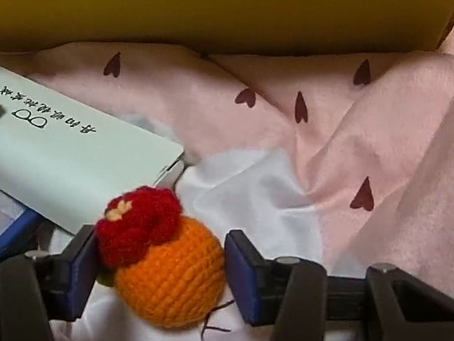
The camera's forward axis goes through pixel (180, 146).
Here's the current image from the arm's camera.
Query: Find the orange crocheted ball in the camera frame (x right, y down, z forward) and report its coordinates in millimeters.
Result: (2, 45, 125)
